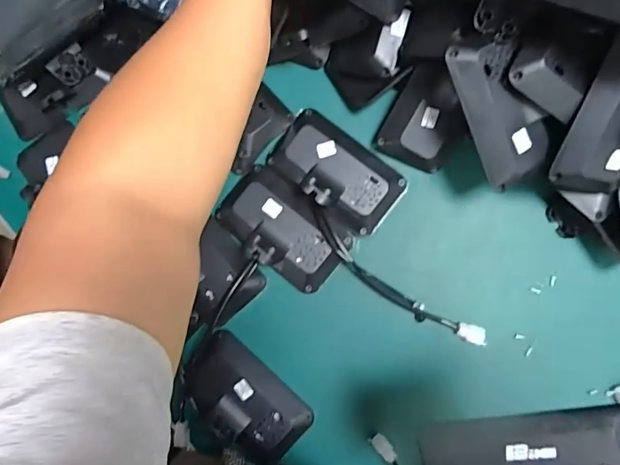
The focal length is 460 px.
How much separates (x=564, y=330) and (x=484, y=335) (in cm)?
9.7

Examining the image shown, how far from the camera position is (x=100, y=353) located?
8.17 inches

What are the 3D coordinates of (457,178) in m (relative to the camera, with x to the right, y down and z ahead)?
(0.181, -0.066, 0.577)

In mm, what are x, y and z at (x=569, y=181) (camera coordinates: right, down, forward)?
(262, -52, 478)

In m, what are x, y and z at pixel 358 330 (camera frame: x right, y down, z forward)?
(0.061, 0.122, 0.582)

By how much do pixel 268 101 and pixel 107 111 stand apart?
1.046 ft

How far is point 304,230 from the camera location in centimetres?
56.0

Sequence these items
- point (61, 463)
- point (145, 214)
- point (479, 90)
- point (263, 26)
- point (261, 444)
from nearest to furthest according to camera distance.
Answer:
point (61, 463) < point (145, 214) < point (263, 26) < point (479, 90) < point (261, 444)

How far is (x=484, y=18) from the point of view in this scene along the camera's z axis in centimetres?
44.1

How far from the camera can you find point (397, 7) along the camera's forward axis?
45.9cm

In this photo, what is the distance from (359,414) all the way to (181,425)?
222 millimetres

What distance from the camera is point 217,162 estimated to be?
32.4 centimetres

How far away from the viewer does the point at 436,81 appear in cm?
52.7

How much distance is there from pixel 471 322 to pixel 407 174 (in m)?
0.194

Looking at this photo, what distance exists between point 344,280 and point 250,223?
0.135m

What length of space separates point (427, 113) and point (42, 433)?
1.583 feet

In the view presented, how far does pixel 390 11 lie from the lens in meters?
0.450

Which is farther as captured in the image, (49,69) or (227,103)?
(49,69)

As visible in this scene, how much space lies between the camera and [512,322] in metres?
0.568

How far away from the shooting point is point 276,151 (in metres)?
0.579

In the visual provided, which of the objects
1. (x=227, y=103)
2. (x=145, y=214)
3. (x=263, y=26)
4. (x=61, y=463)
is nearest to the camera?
(x=61, y=463)

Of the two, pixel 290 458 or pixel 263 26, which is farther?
pixel 290 458

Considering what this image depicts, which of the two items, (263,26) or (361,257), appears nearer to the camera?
(263,26)
